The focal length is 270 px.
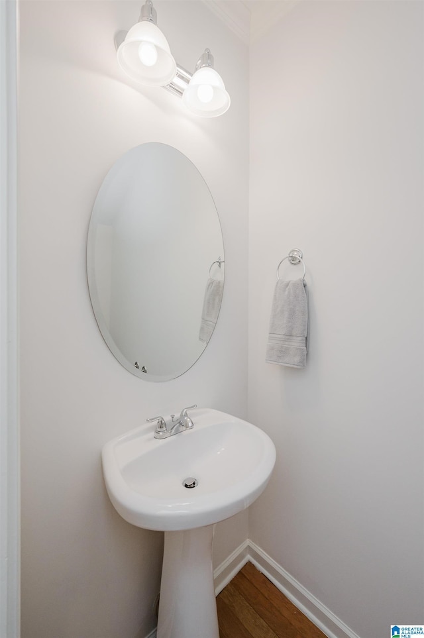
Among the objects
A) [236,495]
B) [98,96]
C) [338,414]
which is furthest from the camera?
[338,414]

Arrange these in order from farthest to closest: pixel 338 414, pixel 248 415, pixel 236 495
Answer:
pixel 248 415 > pixel 338 414 > pixel 236 495

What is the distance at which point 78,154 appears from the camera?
0.84 meters

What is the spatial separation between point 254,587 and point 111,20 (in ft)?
7.78

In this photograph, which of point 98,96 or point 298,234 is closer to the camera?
point 98,96

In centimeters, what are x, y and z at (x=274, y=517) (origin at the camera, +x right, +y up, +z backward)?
(31, -98, -134)

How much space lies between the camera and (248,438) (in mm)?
1063

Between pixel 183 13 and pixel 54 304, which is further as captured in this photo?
pixel 183 13

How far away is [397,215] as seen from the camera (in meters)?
0.93

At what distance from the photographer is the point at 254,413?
145 cm

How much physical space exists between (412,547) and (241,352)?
936 mm

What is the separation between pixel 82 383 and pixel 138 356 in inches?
8.0

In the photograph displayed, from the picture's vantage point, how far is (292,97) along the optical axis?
1228 millimetres

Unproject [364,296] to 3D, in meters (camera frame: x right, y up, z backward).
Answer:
(0.57, 0.08, -1.02)

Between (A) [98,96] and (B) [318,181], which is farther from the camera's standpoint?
(B) [318,181]

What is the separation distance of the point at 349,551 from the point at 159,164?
167cm

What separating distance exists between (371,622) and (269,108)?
219 centimetres

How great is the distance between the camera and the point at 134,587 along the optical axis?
3.31ft

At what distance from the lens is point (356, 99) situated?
1.02 m

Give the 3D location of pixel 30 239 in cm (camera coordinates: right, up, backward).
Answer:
(-50, 22, -76)

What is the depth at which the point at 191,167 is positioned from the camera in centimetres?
114

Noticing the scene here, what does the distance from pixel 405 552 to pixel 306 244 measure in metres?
1.18

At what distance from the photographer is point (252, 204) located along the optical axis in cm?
142
